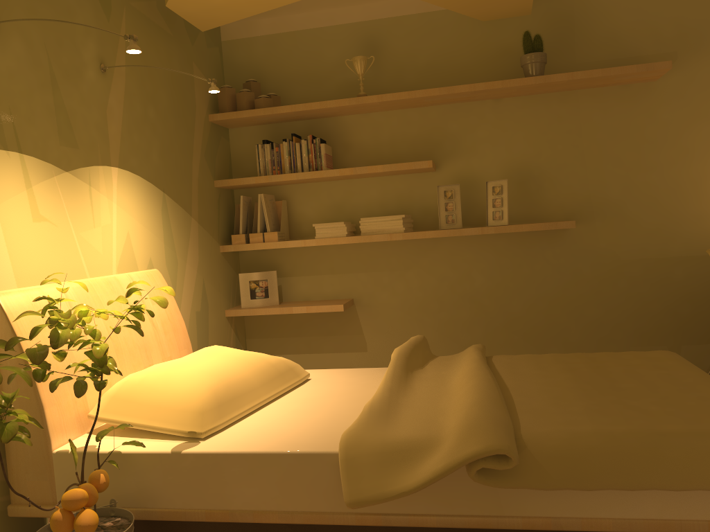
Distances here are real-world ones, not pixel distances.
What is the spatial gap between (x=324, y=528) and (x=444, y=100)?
2502 millimetres

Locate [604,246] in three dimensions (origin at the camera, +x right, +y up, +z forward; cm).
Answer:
(147, 12, 363)

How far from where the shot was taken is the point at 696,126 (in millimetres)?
3486

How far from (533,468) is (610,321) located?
7.65ft

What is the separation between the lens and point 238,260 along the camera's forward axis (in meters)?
4.07

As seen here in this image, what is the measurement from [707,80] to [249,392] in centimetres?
306

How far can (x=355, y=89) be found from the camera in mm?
3852

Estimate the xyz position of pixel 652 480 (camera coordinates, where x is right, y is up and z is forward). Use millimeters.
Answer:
(741, -534, 1531)

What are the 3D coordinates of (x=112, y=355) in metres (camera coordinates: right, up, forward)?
(-0.92, -0.34, 2.33)

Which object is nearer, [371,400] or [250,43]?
[371,400]

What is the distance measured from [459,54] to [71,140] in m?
2.31

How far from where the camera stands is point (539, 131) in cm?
365

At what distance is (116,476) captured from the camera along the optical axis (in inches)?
74.2

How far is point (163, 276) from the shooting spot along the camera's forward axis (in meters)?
3.10

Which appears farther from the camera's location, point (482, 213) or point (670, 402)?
point (482, 213)

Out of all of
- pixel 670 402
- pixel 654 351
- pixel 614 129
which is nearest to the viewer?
pixel 670 402

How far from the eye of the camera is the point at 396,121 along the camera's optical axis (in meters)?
3.82

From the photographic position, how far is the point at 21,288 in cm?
207

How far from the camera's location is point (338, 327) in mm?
3979

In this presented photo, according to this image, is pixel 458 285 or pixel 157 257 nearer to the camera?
pixel 157 257

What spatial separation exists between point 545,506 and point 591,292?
227 cm

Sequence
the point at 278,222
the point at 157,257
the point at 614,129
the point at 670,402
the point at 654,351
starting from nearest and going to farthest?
the point at 670,402
the point at 654,351
the point at 157,257
the point at 614,129
the point at 278,222

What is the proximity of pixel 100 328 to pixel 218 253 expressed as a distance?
1.47m
